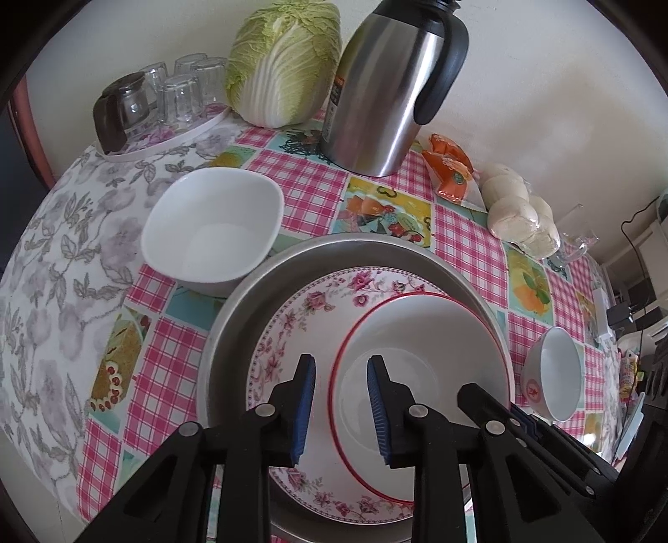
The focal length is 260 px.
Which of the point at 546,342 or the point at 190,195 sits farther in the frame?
the point at 546,342

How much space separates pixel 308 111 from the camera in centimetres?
29.2

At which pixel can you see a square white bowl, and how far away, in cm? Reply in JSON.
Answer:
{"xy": [213, 234], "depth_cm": 22.4}

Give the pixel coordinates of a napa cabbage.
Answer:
(284, 63)

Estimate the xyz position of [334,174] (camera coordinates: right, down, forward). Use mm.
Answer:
(-5, -151, 301)

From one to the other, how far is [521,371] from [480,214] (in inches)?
9.42

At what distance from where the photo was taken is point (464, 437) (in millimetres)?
66

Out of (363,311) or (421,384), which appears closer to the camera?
(421,384)

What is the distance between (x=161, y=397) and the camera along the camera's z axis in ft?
0.523

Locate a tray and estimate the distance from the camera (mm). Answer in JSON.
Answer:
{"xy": [152, 144], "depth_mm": 263}

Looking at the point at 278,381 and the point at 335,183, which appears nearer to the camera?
the point at 278,381

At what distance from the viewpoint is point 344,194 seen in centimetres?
28.6

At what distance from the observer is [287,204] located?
0.260 m

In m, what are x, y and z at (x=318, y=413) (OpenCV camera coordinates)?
(-0.013, 0.078, 0.154)

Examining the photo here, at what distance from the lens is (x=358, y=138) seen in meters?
0.269

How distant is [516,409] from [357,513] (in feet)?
0.389

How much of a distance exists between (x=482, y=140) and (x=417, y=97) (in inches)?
12.71

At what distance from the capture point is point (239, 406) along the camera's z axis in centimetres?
12.7

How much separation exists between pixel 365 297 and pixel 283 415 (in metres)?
0.124

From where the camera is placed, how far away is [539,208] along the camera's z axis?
299 millimetres
